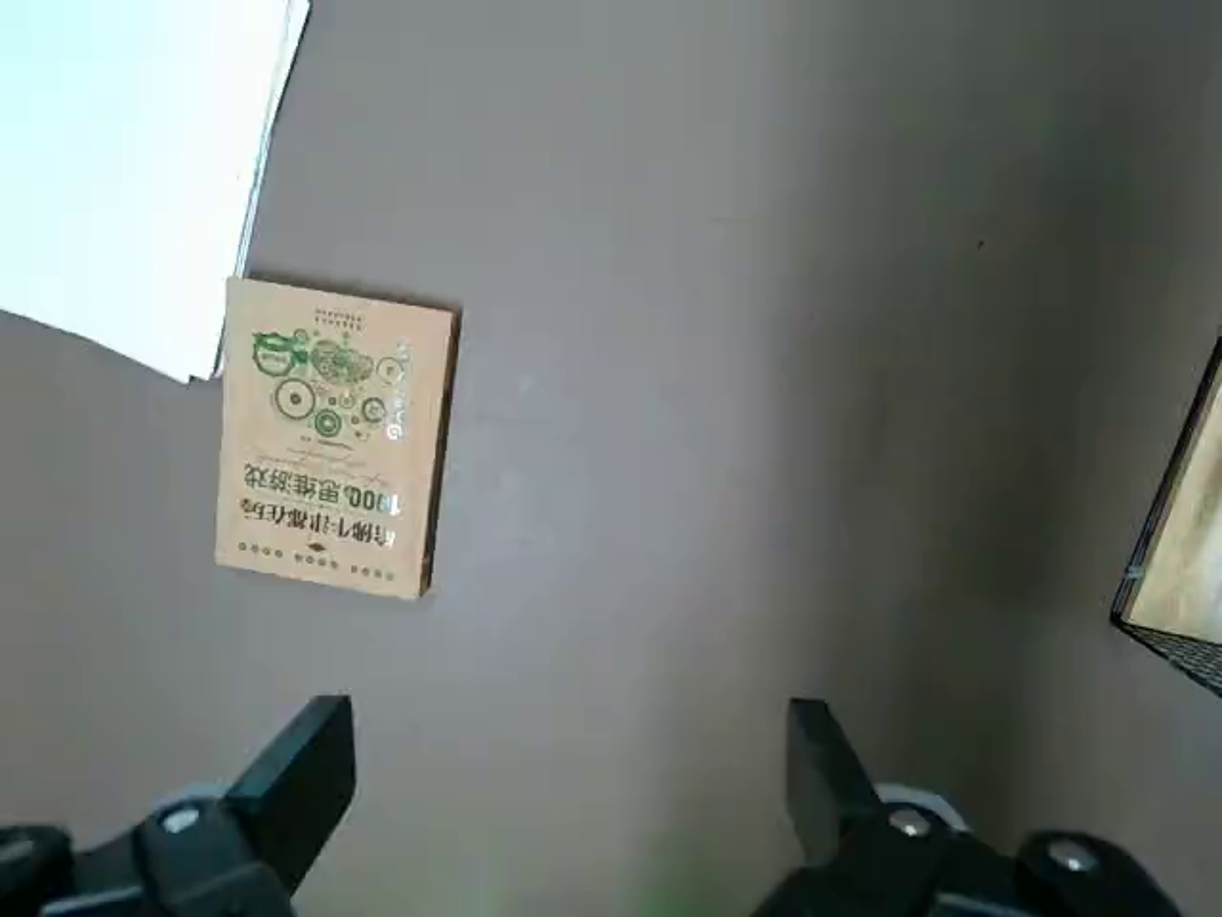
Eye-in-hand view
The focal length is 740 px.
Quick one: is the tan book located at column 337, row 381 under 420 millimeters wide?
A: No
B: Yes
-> B
